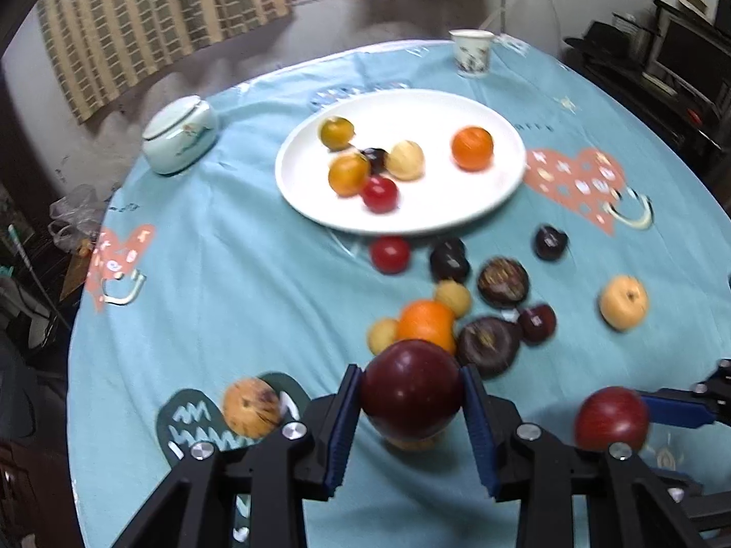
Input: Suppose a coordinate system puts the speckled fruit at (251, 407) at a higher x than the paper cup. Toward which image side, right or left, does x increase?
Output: left
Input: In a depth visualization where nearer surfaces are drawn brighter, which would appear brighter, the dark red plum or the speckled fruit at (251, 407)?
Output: the dark red plum
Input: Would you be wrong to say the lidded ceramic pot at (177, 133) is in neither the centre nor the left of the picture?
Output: yes
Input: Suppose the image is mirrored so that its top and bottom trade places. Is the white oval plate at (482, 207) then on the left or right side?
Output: right
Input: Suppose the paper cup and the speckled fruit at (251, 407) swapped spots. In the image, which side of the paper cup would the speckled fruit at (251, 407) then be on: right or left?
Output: right
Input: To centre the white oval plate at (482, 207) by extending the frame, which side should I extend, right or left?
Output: right
